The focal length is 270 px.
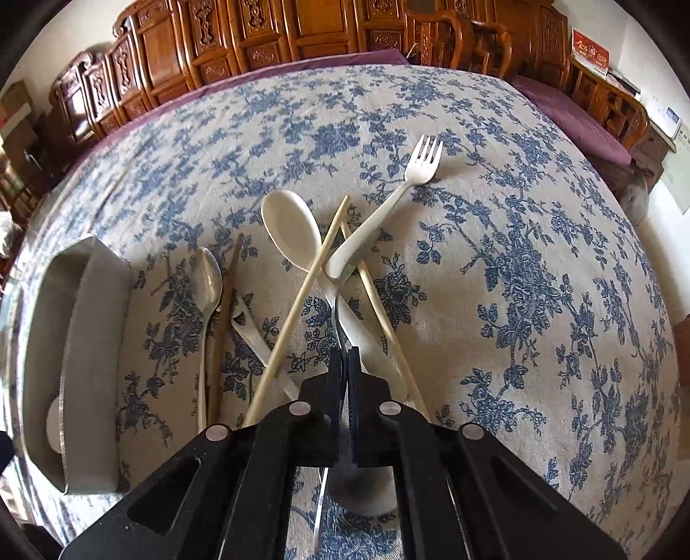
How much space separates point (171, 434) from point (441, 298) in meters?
0.193

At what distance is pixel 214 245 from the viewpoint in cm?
18.8

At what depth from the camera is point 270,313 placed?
0.159 m

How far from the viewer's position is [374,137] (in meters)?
0.233

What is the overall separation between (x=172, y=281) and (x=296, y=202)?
115 millimetres

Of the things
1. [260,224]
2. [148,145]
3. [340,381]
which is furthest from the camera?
[148,145]

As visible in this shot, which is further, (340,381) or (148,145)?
(148,145)

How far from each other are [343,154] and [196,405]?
233 mm

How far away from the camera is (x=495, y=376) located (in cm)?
12.9

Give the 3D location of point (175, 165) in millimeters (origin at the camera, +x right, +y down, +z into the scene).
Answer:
(-210, -157, 256)

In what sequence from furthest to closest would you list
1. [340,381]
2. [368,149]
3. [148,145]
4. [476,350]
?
[148,145] → [368,149] → [476,350] → [340,381]

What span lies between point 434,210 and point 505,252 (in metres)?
0.062

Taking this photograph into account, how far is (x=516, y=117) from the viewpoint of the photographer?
260mm

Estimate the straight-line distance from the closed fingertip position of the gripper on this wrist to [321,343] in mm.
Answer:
24

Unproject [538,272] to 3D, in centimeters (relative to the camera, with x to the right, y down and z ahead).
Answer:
(14.2, -1.4, 15.5)

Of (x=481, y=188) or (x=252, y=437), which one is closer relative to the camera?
(x=252, y=437)

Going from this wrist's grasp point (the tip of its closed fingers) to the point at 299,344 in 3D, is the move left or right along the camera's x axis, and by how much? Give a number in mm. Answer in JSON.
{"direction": "left", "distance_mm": 26}

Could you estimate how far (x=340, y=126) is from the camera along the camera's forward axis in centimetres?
24.8

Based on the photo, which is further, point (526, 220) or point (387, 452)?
point (526, 220)

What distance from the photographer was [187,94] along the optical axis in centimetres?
75.0

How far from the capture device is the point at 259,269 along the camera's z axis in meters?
0.174

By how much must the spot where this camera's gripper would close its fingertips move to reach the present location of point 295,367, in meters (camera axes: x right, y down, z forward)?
(-0.028, 0.007, 0.014)

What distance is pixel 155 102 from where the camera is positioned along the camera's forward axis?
0.775 metres

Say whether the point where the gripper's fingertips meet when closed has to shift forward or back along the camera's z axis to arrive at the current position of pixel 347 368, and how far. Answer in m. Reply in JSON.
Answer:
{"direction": "back", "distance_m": 0.019}

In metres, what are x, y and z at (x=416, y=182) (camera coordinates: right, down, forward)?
(0.058, -0.086, 0.193)

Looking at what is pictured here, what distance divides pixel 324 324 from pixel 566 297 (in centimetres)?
17.5

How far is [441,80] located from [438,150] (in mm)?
272
